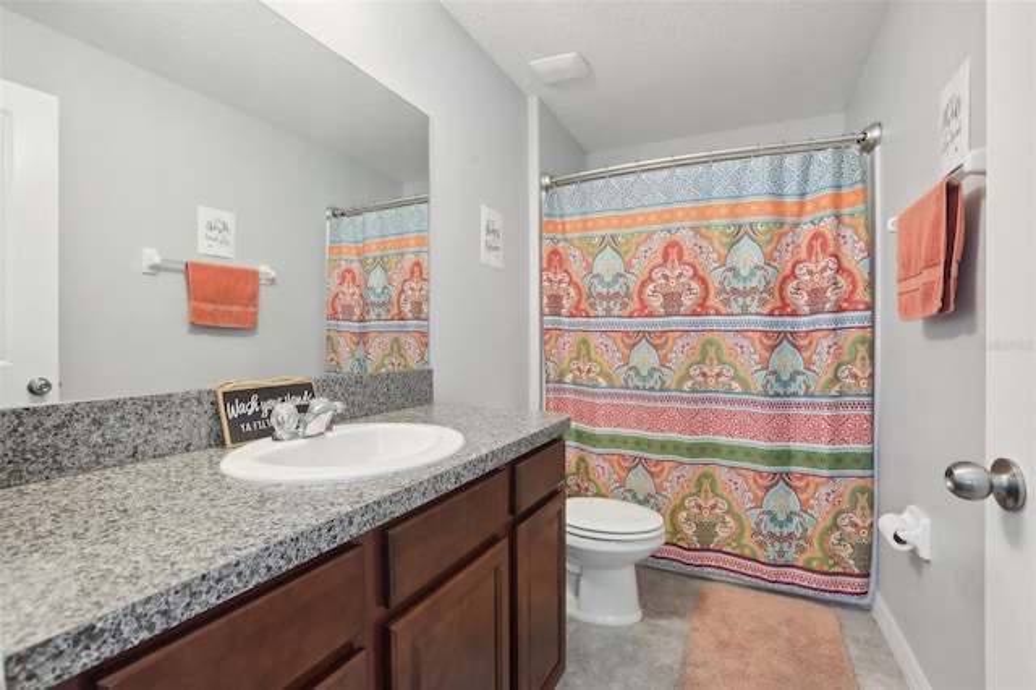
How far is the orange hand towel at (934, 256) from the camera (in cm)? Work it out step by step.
Endpoints: (945, 176), (945, 314)
True span ≈ 34.6 cm
Span in the image = 314 - 176 = 138 px
Focal length ≈ 490 px
Distance = focal length × true span / span in the image = 490 × 34.6 / 138 = 122.9 cm
